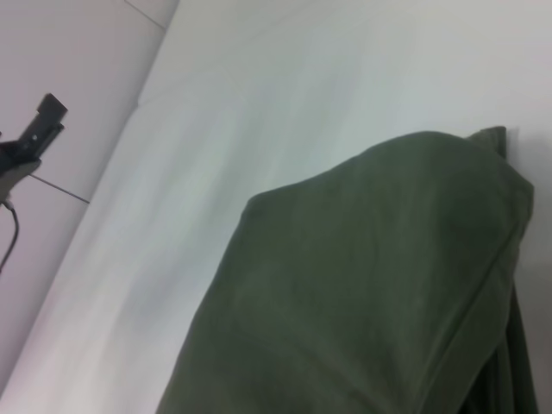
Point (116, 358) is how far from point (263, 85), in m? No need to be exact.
Straight line: 0.34 m.

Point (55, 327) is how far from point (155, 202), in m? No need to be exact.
Straight line: 0.27 m.

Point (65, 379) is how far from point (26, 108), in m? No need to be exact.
Straight line: 0.49 m.

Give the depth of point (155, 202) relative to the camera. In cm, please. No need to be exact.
69 cm, roughly.

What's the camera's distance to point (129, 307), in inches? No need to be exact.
Around 24 in.

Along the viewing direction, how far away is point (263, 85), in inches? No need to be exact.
Close to 23 in.

